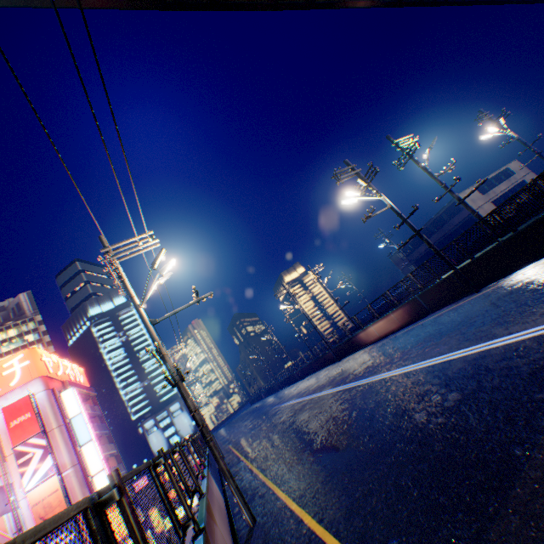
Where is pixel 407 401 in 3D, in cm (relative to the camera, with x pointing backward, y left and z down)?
(-712, -355, 339)

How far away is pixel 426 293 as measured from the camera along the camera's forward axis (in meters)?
16.0

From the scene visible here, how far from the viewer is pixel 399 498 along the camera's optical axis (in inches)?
162

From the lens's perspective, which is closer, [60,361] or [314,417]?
[314,417]

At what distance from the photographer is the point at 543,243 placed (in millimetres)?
10688

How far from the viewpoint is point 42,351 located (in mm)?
34844

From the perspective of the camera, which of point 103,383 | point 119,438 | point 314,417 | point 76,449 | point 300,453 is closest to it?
point 300,453

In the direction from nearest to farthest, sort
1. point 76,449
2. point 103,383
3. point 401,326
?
1. point 401,326
2. point 76,449
3. point 103,383

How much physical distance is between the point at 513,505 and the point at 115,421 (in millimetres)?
93220

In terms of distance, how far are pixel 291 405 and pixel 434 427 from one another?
59.0 feet

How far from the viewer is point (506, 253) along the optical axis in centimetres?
1187

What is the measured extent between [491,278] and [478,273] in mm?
573

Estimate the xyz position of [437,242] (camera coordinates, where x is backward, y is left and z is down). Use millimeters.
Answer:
(-42188, -25642, -4548)

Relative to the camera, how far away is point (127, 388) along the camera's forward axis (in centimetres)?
7894

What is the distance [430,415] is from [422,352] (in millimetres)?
5101

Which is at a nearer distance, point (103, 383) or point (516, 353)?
point (516, 353)

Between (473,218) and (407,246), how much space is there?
1173 centimetres

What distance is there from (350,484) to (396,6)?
2146 cm

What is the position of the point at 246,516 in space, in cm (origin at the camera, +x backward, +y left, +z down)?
(-679, 65, 610)

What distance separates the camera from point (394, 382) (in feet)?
30.2

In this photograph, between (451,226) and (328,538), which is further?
(451,226)

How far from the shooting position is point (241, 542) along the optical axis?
6.27 m

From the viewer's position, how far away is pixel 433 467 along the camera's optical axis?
13.9 feet
